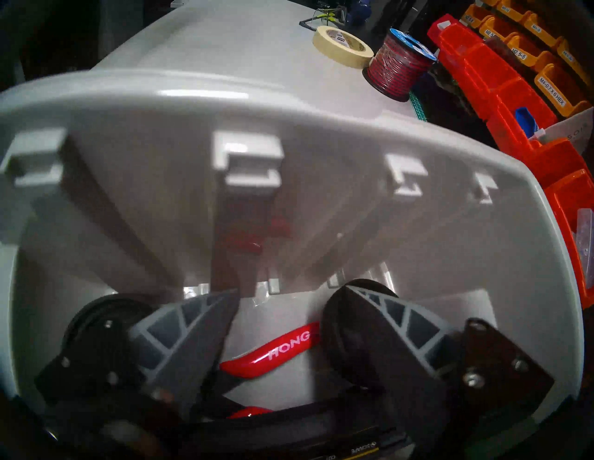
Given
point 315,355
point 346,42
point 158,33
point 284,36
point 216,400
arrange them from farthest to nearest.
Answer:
point 346,42
point 284,36
point 158,33
point 315,355
point 216,400

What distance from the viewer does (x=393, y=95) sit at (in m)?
0.355

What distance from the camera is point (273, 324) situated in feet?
0.467

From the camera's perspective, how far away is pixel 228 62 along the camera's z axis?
0.864ft

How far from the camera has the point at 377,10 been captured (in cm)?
45.6

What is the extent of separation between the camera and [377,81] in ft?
1.149

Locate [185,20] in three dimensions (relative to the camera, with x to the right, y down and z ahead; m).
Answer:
(-0.175, -0.341, 0.299)

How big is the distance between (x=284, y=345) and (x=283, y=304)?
27 mm

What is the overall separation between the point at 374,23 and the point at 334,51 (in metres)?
0.298

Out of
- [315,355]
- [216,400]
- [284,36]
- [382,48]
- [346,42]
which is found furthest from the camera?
[346,42]

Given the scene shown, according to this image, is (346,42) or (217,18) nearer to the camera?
(217,18)

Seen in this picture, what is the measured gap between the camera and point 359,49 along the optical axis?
38.8cm

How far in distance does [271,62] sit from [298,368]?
0.359 m

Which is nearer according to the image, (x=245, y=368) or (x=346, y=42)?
(x=245, y=368)

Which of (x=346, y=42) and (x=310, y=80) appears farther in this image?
(x=346, y=42)

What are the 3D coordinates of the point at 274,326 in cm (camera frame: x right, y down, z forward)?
(-1.2, 6.3, 14.2)

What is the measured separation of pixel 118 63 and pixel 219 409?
13.94 inches

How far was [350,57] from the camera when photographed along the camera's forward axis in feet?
1.146

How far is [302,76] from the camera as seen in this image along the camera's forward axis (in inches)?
11.70

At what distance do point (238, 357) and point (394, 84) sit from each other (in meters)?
0.428

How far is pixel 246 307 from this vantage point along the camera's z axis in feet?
0.471

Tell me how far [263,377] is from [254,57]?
1.202ft

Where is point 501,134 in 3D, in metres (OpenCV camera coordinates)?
(0.225, -0.101, 0.200)
